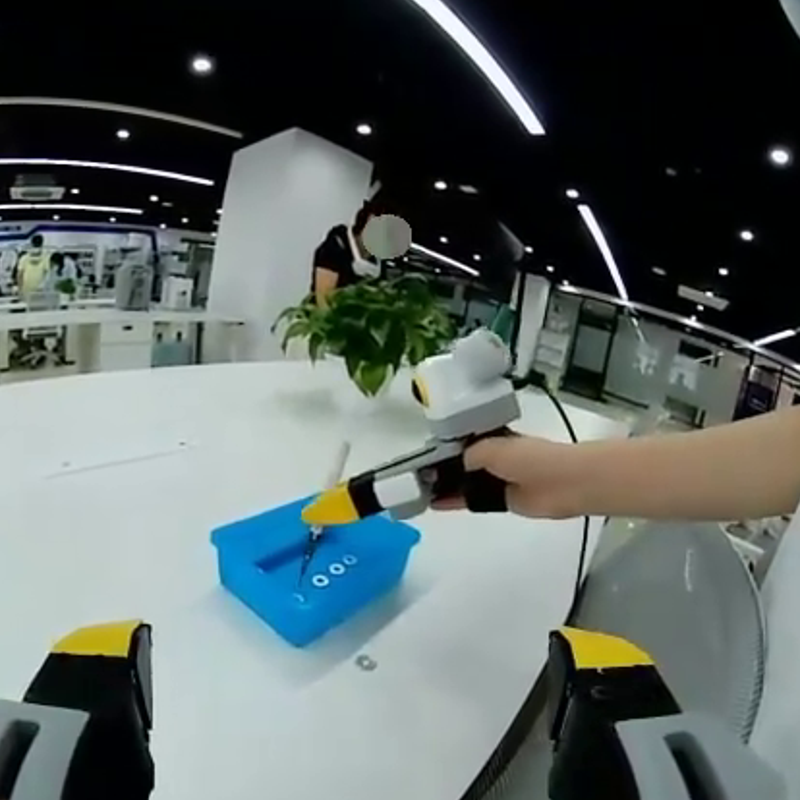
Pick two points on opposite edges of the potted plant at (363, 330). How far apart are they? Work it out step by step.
Real span ≈ 22.2 cm
Opposite edges: (337, 292), (393, 373)
Span in pixels = √((393 - 337)² + (373 - 292)²) = 98 px
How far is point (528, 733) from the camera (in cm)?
25.0
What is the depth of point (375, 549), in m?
0.42
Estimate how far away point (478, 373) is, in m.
0.28
